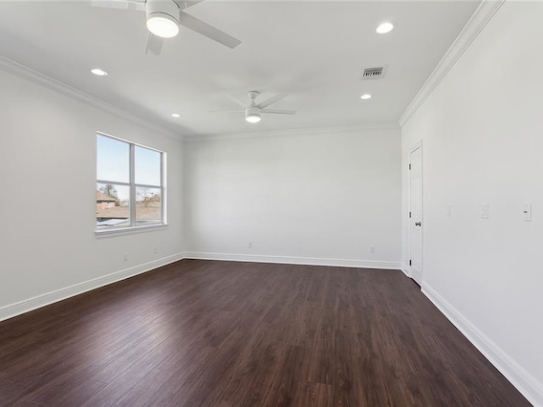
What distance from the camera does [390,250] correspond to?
5263 millimetres

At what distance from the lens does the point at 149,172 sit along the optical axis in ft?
17.4

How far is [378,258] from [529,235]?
367cm

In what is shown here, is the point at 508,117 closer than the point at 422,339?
Yes

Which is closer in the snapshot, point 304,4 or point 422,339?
point 304,4

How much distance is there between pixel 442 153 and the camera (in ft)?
10.5

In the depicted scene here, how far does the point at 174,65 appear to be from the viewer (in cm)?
294

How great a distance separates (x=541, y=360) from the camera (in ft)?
5.45

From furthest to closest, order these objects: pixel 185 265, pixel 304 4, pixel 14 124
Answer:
pixel 185 265, pixel 14 124, pixel 304 4

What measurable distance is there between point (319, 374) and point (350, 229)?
12.3 ft

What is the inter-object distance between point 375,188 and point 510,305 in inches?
140

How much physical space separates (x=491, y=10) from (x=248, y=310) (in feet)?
11.6

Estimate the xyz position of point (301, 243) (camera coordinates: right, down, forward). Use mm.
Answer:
(624, 839, 5650)

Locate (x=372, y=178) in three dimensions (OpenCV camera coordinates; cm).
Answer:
(199, -50, 535)

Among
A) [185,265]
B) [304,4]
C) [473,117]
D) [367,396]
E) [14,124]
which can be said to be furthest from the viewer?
[185,265]

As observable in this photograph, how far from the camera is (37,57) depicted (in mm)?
2770

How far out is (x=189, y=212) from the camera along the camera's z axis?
6248mm

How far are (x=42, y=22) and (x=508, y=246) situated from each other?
13.6 ft

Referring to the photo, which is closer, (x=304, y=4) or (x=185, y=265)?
(x=304, y=4)

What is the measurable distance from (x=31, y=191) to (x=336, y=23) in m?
3.79

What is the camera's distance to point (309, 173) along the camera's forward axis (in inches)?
221

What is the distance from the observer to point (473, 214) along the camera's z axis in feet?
8.09

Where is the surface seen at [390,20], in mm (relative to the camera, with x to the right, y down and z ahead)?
(991, -1533, 2260)
